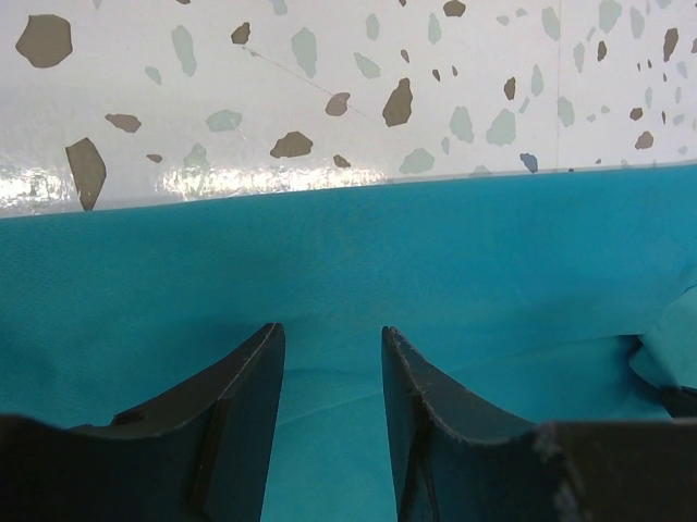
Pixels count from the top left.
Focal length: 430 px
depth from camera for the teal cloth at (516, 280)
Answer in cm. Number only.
24.3
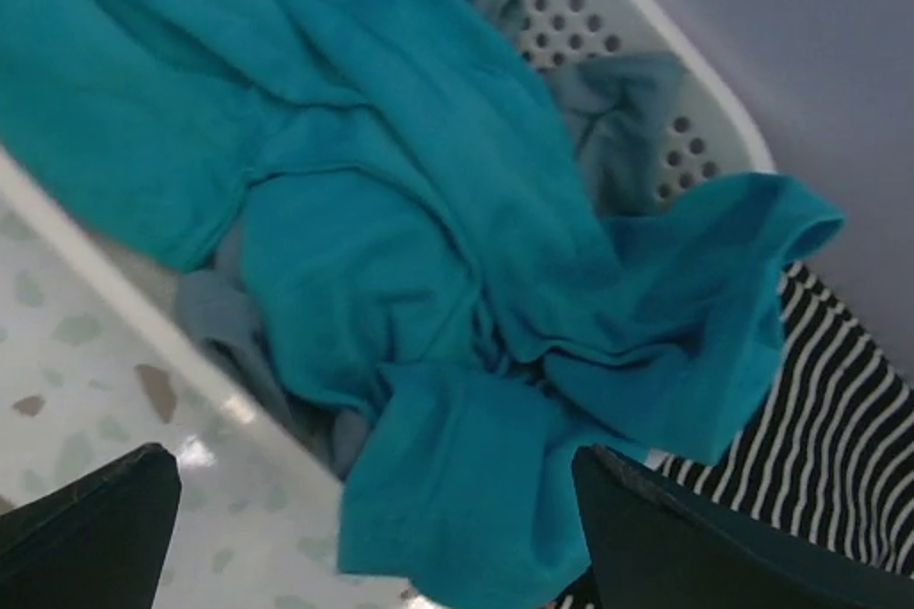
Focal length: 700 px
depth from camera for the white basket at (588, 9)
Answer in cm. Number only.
29.7
